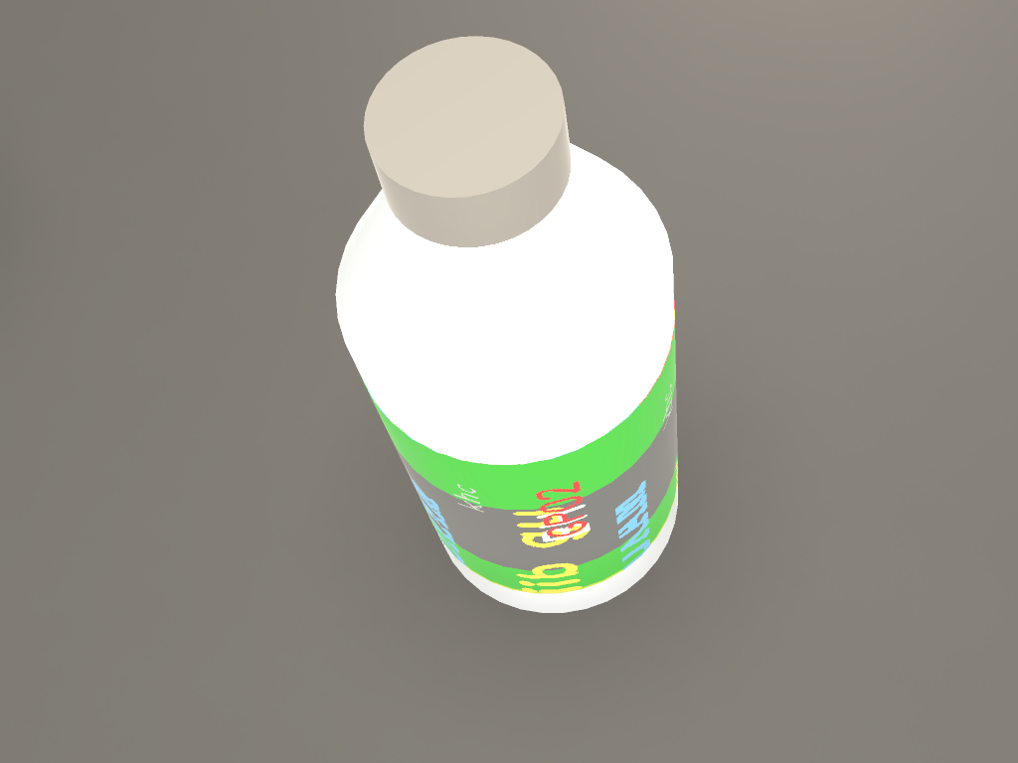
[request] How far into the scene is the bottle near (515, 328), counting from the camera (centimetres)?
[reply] ~20.6 cm
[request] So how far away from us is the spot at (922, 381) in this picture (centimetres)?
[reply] ~32.3 cm
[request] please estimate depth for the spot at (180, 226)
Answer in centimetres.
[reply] ~37.4 cm
